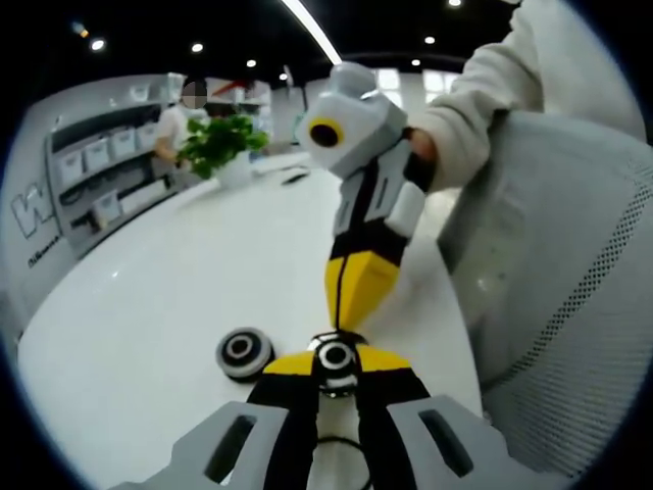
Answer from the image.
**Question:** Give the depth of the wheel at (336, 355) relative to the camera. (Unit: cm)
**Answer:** ~12.1 cm

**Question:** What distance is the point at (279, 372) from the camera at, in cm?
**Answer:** ~8.3 cm

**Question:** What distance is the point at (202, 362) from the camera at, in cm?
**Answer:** ~13.6 cm

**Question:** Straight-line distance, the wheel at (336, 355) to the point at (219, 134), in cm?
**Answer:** ~77.0 cm

